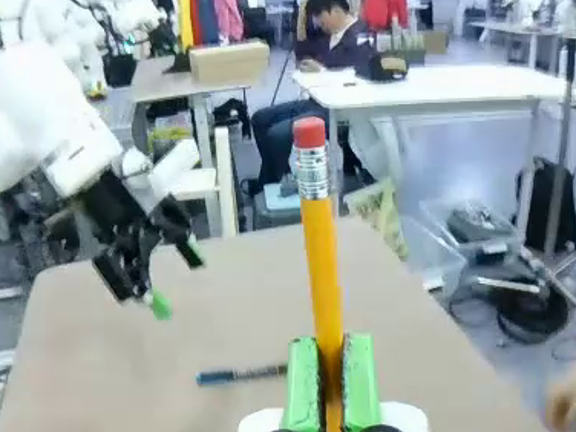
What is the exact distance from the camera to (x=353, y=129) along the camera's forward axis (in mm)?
2979

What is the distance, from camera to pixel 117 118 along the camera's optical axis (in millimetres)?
2373

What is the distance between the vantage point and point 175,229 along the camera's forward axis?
63.7cm

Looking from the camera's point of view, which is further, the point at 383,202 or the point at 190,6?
the point at 190,6

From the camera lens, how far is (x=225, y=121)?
13.784 feet

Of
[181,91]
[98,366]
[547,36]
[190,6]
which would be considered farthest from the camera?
[547,36]

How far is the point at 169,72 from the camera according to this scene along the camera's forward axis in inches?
102.12

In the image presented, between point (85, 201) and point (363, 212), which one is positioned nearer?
point (85, 201)

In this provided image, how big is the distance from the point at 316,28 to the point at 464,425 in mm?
3082

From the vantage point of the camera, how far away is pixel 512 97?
6.320 ft

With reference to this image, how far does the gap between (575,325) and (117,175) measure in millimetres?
2006

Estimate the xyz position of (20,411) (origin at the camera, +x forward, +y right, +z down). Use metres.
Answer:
(0.580, -0.322, 0.226)

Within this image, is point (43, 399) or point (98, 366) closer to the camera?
point (43, 399)

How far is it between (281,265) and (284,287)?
0.068 metres

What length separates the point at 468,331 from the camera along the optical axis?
2.027 meters

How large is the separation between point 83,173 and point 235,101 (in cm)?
393.2

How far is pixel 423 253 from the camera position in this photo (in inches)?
93.78

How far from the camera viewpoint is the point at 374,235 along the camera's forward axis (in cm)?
93.0

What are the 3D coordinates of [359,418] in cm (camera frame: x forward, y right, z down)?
(10.8, 1.4, 4.1)

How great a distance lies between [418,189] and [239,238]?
2483mm

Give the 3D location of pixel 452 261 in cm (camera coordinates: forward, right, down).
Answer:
(223.0, 68.2, 18.4)

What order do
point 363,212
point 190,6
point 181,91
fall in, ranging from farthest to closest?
point 190,6
point 363,212
point 181,91

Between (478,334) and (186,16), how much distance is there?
9.711ft
